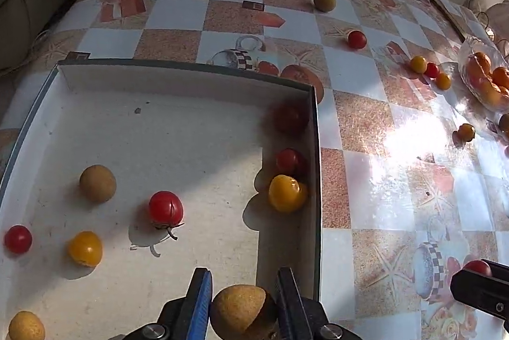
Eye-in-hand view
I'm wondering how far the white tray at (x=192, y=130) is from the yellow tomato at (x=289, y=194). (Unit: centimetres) 8.9 cm
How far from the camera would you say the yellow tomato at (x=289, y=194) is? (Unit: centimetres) 18.2 cm
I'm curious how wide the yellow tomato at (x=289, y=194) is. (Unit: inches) 1.0 in
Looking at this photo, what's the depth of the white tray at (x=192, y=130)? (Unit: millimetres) 214 mm
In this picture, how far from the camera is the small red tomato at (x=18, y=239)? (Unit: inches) 6.0 in
